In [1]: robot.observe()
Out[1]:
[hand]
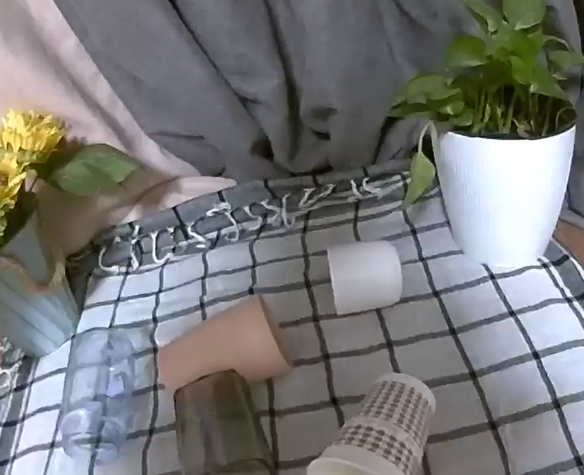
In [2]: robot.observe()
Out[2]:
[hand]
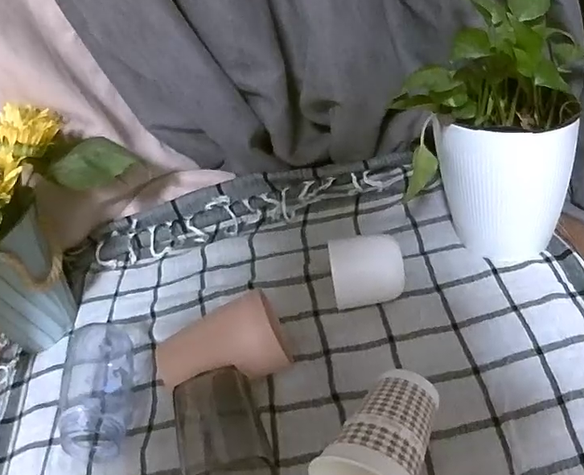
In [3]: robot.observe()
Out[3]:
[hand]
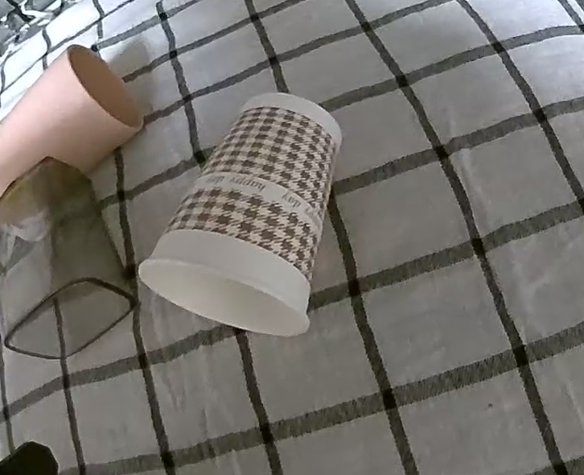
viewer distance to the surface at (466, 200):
225 mm
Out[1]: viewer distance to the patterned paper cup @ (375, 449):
288 mm
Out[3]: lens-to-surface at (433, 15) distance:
279 mm
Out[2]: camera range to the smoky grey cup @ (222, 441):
329 mm
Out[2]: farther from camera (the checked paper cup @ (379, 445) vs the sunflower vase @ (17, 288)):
the sunflower vase
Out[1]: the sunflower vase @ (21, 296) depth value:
513 mm
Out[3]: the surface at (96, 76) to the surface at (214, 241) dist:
189 mm
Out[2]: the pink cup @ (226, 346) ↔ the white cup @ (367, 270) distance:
142 mm
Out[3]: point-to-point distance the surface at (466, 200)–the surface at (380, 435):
116 mm
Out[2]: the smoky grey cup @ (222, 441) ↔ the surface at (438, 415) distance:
170 mm
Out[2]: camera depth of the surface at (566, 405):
332 mm
